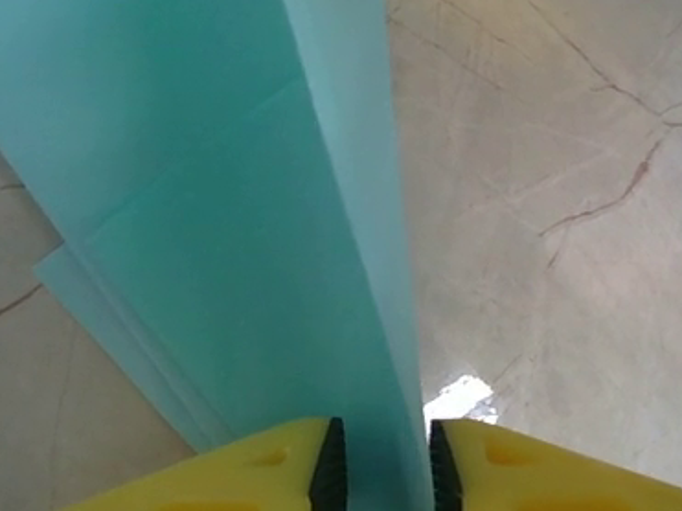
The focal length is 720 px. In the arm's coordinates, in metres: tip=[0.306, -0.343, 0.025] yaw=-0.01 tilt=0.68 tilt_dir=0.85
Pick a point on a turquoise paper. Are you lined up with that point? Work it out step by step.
Turquoise paper: pixel (170, 107)
Spot straight below the gripper: (382, 453)
Gap right in the image ≈ -0.026 m
Gap up in the image ≈ 0.044 m
Image right, in the arm's axes = (cos(yaw), sin(yaw)) = (cos(-0.01), sin(-0.01)) = (1.000, -0.010)
Image up, in the arm's axes = (-sin(yaw), cos(yaw)) = (0.010, 1.000)
Move = gap right · image right + gap up · image up = -0.026 · (1.000, -0.010) + 0.044 · (0.010, 1.000) = (-0.026, 0.044) m
Target = tip + move = (0.306, -0.343) + (-0.026, 0.044) = (0.280, -0.299) m
Length of the move = √((-0.026)² + 0.044²) = 0.051 m
Lined up (within 0.02 m)? 0.051 ≥ 0.02, so no
